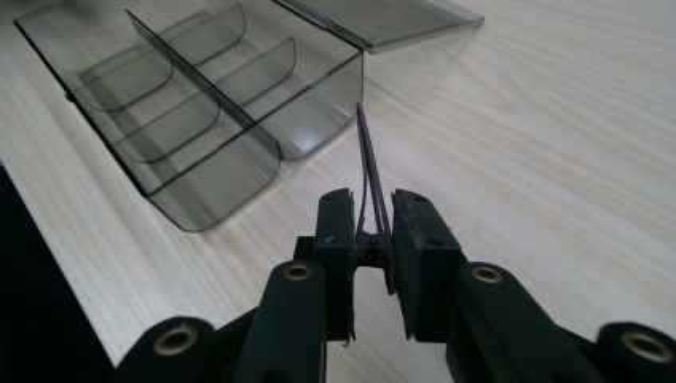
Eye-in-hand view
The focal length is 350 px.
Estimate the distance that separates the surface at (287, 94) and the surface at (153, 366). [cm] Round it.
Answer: That's roughly 20 centimetres.
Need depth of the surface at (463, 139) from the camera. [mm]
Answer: Close to 197 millimetres.
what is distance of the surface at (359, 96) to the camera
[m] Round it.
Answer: Around 0.20 metres.
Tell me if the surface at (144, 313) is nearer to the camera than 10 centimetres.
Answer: no
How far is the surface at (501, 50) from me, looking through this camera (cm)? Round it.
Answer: Depth: 23 centimetres.
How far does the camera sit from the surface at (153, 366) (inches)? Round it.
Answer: Looks like 2 inches.
